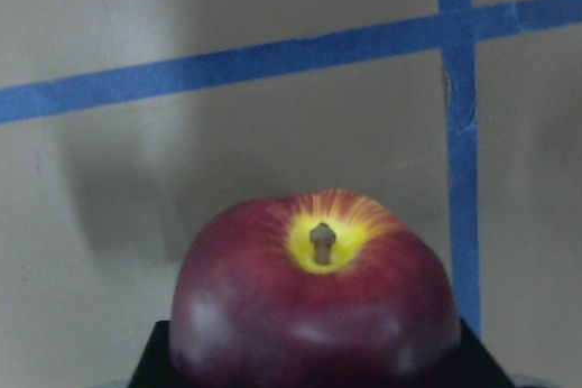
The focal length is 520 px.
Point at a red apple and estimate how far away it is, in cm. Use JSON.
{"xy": [310, 292], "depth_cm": 12.8}
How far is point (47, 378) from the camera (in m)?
0.183
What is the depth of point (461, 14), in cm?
15.7
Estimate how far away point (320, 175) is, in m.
0.169
